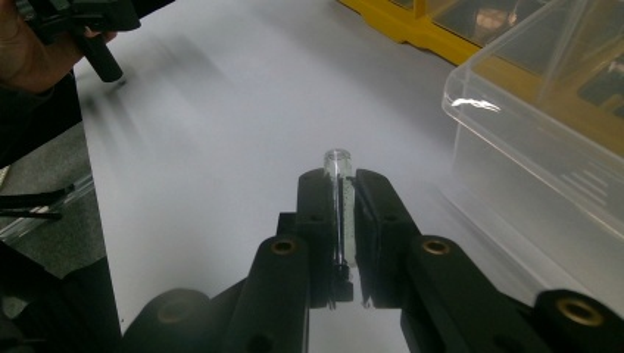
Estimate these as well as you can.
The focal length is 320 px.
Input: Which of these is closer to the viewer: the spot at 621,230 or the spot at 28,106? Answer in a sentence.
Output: Of the spot at 621,230 and the spot at 28,106, the camera is closer to the spot at 621,230.
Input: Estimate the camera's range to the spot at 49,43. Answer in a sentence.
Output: The spot at 49,43 lies at roughly 24.4 cm from the camera.
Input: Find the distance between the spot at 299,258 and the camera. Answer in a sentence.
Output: The camera is separated from the spot at 299,258 by 6.7 cm.
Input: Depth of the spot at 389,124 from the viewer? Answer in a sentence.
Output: The distance between the lens and the spot at 389,124 is 24.5 cm.
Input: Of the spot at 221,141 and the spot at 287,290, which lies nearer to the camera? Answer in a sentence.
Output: Between the spot at 221,141 and the spot at 287,290, the one more in the foreground is the spot at 287,290.
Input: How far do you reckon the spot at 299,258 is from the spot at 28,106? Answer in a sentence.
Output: As the crow flies, the spot at 299,258 to the spot at 28,106 is 38.3 cm.
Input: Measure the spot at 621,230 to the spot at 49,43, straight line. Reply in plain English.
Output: Straight-line distance, the spot at 621,230 to the spot at 49,43: 34.8 cm.
